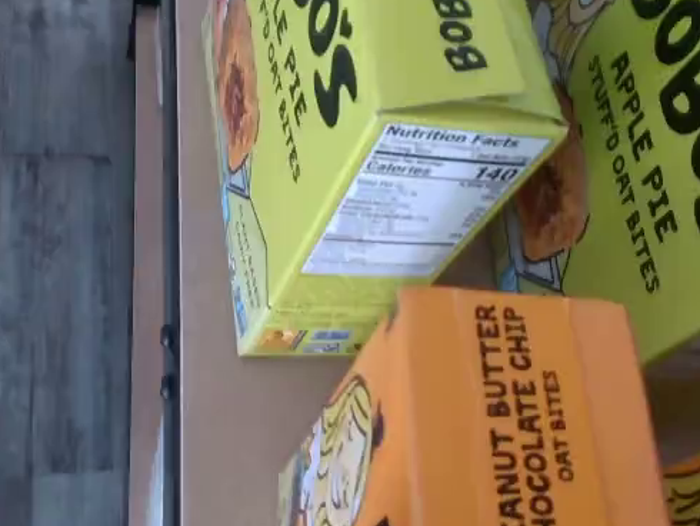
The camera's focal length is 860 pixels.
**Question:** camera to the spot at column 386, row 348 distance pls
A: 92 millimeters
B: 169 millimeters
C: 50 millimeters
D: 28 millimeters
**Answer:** B

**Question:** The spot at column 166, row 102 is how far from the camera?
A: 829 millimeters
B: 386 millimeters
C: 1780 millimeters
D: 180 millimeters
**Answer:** B

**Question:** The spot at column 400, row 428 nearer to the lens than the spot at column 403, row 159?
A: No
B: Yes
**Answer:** B

